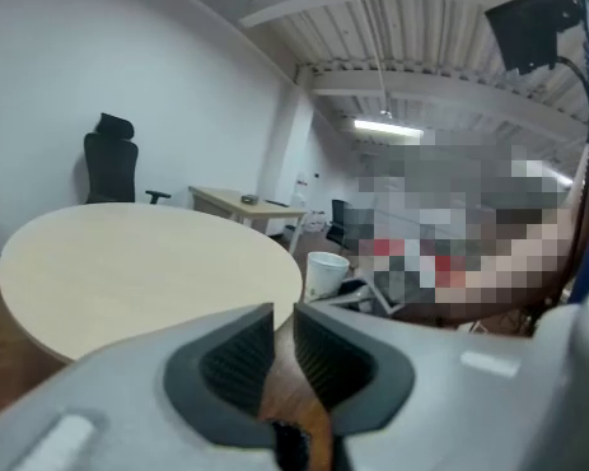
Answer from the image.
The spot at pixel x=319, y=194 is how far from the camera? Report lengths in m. 4.31m.
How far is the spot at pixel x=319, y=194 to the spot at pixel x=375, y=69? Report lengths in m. 2.76m.
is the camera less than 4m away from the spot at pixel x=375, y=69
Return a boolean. True
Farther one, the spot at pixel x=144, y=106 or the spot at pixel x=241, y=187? The spot at pixel x=241, y=187.
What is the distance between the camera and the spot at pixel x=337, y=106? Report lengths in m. 3.23m.
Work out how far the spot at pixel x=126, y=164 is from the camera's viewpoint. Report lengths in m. 1.03m.
